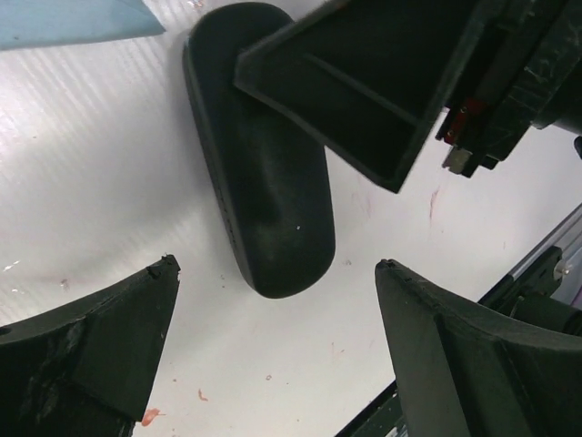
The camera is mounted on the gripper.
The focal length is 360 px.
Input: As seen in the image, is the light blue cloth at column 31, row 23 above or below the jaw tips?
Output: above
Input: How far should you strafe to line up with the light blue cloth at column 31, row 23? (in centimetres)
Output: left 10.2 centimetres
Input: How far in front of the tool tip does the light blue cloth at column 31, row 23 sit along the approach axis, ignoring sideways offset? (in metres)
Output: ~0.075 metres
